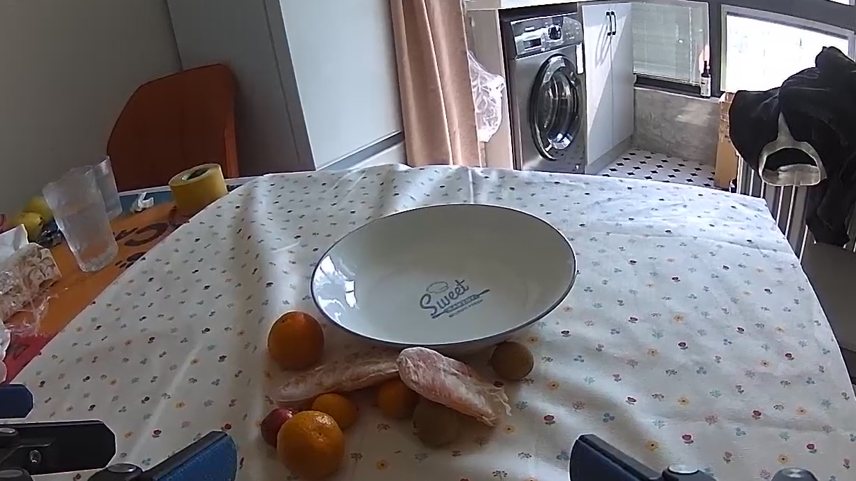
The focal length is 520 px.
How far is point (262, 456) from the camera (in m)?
0.312
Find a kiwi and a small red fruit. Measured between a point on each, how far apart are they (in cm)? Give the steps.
Kiwi: pixel (436, 424), depth ~ 30.4 cm
Small red fruit: pixel (275, 425), depth ~ 31.5 cm
Difference across the image ~ 9.9 cm
Depth difference = 31.5 - 30.4 = 1.1 cm
Total distance = sqrt(difference across the image**2 + depth difference**2) = sqrt(9.9**2 + 1.1**2) = 10.0 cm
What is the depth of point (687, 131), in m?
2.475
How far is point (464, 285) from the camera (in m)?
0.439
